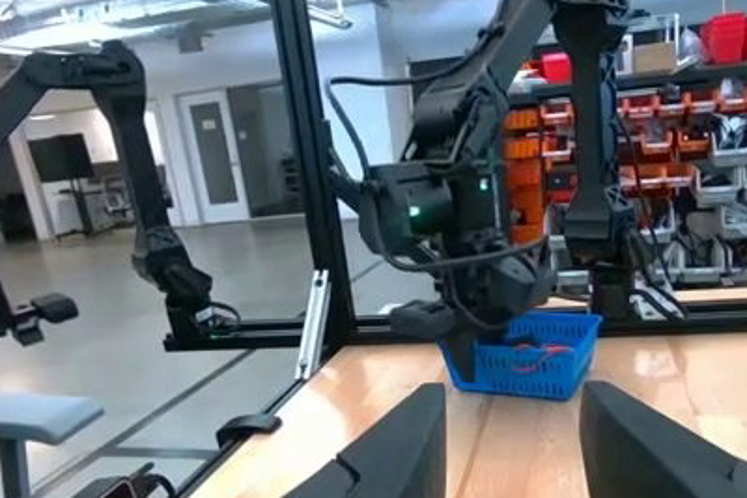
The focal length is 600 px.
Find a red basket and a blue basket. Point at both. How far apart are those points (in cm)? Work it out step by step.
Red basket: pixel (725, 28), depth ~ 205.4 cm
Blue basket: pixel (564, 329), depth ~ 67.4 cm
Gap across the image ~ 126.4 cm
Depth gap = 205.4 - 67.4 = 138.0 cm
Total distance = sqrt(gap across the image**2 + depth gap**2) = sqrt(126.4**2 + 138.0**2) = 187.1 cm
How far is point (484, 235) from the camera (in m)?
0.551
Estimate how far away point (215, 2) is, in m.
4.609
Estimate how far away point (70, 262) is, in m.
4.813
